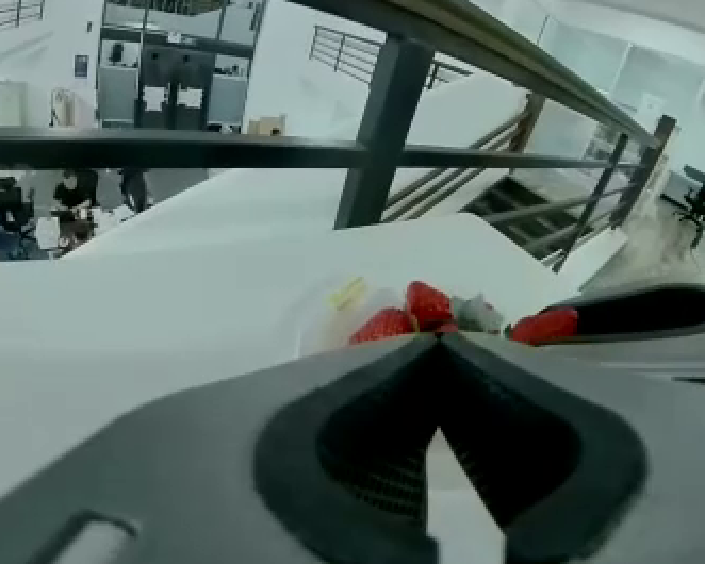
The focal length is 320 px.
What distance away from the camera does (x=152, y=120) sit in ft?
21.97

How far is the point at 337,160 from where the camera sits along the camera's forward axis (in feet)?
1.32

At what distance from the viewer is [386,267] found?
28.8 cm

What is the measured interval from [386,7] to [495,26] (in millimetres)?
199

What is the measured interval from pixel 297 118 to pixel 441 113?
6.65 meters

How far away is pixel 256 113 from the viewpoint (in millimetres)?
7573

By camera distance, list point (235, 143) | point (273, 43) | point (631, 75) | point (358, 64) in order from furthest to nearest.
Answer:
point (273, 43)
point (358, 64)
point (631, 75)
point (235, 143)

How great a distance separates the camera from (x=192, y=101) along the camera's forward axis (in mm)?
6817

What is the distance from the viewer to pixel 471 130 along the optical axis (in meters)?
2.69

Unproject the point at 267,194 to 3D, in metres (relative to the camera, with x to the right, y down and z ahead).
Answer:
(-0.553, -0.527, 2.024)

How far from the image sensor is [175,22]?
550.2 cm

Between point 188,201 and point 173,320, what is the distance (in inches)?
75.61

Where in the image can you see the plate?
(329, 316)

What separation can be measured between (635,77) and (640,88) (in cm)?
18.8

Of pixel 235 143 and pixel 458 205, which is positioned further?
pixel 458 205

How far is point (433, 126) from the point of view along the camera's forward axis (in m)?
2.43

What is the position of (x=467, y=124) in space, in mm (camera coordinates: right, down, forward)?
(1043, -1452, 2603)

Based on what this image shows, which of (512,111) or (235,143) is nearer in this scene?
(235,143)
